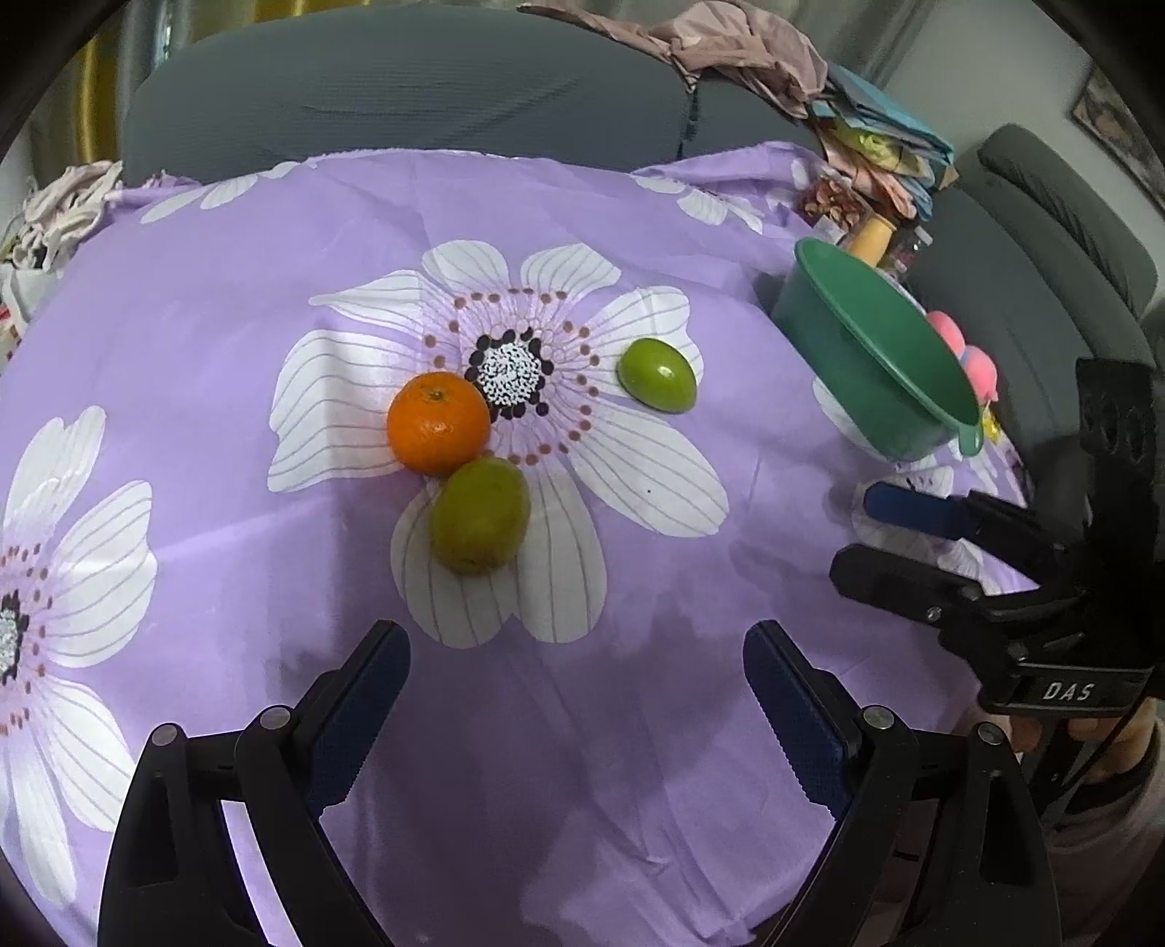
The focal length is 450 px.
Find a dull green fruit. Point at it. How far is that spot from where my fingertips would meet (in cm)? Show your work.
Where the fingertips would meet: pixel (578, 616), depth ≈ 13.1 cm
Dull green fruit: pixel (480, 513), depth ≈ 14.6 cm
Forward = object depth - fingertip depth = 14.6 - 13.1 = 1.5 cm
Right of the fingertips ≈ -3.3 cm
Down from the fingertips ≈ -3.0 cm
Distance = √(forward² + right² + down²) = √(1.5² + (-3.3)² + (-3.0)²) = 4.7 cm
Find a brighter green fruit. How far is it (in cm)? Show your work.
Pixel: (657, 375)
Edges: (627, 348), (691, 407)
Apparent span = √((691 - 627)² + (407 - 348)²) = 87 px
Real span ≈ 4.5 cm
Distance = focal length · real span / apparent span = 450 · 4.5 / 87 = 23.3 cm
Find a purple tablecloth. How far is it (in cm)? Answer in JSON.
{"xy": [218, 307], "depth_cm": 18.2}
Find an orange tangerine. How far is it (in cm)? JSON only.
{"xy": [438, 422], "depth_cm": 15.8}
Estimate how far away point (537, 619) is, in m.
0.159
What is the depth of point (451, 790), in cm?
10.6
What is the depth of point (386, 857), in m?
0.085
